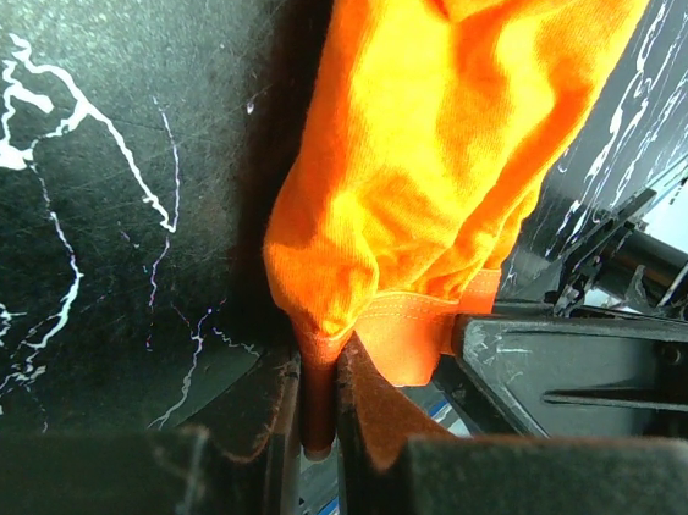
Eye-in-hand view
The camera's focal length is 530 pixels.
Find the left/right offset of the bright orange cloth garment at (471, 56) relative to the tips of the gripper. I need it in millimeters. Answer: right: 32
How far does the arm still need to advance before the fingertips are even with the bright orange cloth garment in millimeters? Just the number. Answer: 21
